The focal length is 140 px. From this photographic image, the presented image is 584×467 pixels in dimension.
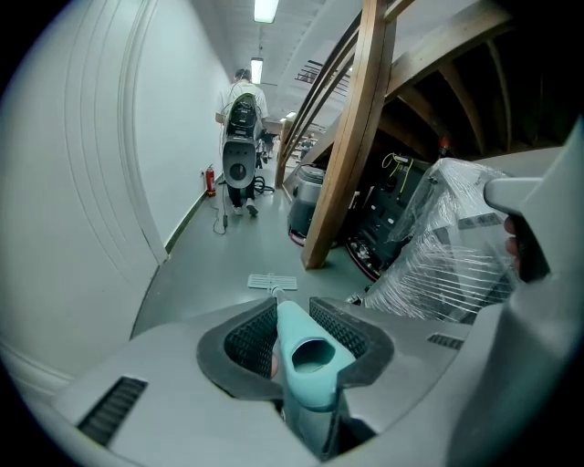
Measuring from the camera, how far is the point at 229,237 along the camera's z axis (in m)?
1.531

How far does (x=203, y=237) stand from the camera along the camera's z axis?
4.758 feet

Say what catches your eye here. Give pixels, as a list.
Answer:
- flat mop handle [306,362]

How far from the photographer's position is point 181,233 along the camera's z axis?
1408 mm

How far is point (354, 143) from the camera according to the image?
27.38 inches

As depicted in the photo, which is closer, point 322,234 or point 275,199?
point 322,234

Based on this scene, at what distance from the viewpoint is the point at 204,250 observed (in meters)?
1.302

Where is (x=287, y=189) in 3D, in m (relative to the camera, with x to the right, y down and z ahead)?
(-0.070, -0.879, 2.755)

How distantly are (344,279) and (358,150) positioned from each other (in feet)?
3.769

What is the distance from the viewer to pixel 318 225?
107.1cm

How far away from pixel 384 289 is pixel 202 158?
276.3 cm

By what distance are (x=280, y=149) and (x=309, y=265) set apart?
101.19 inches

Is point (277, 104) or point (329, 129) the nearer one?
point (329, 129)

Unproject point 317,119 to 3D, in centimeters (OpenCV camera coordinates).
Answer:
(92.0, -400.9, 408.9)

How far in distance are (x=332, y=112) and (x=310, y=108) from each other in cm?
380.5

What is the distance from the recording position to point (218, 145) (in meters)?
2.595

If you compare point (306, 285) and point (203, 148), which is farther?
point (203, 148)

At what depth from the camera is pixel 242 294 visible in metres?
1.016
